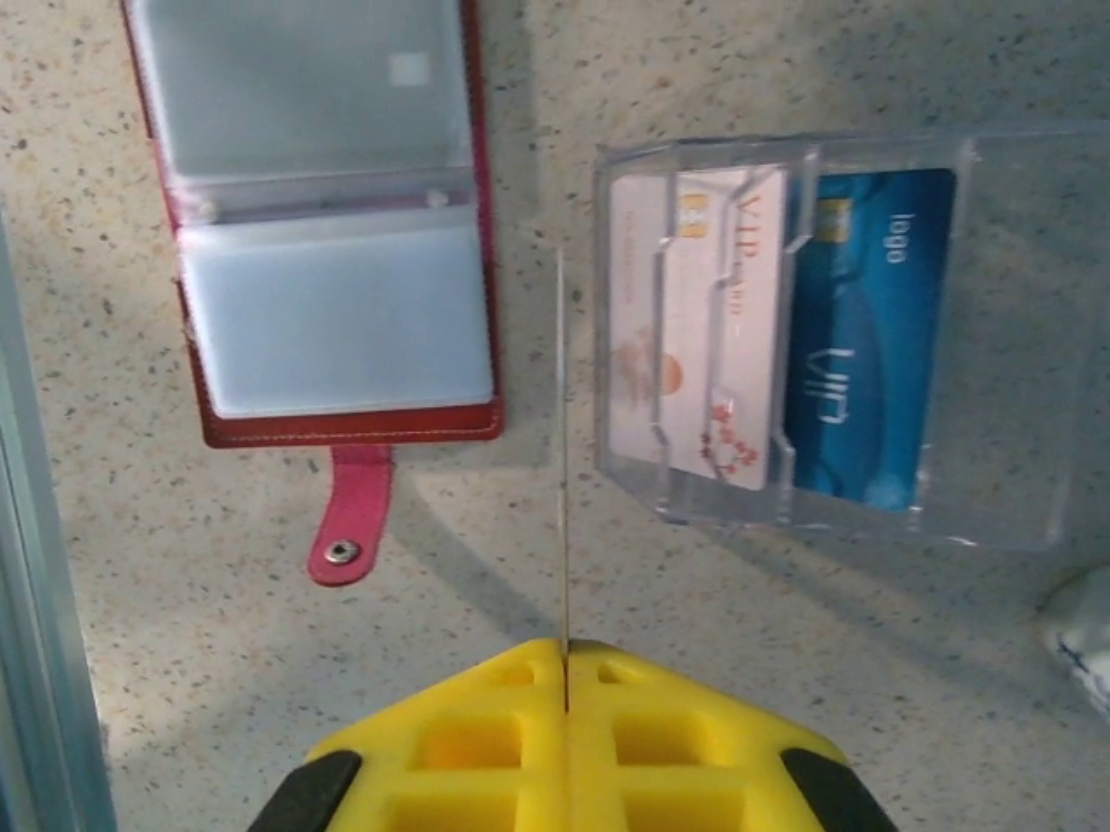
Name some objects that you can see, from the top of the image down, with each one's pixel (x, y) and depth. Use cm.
- red card holder: [311, 182]; 20.5 cm
- white card: [722, 278]; 18.3 cm
- blue card: [868, 288]; 17.2 cm
- clear plastic card box: [894, 333]; 17.0 cm

